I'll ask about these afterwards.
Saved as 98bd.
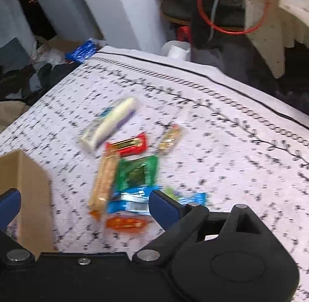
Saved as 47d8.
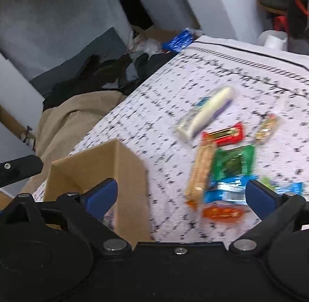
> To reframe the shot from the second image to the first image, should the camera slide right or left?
Right.
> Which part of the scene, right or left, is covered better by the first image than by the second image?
Right.
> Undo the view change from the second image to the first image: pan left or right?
Left.
